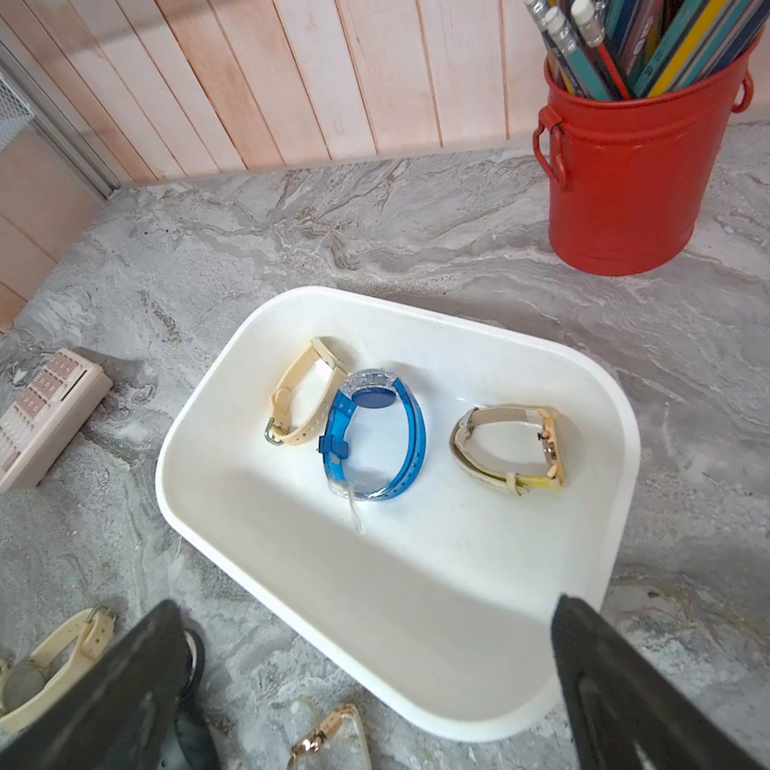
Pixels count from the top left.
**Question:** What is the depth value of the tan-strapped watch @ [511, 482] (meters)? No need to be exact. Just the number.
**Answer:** 0.24

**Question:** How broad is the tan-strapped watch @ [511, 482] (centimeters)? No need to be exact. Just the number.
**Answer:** 6

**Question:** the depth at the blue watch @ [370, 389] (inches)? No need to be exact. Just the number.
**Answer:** 11

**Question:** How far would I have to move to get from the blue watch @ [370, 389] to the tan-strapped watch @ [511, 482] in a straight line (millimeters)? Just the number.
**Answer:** 102

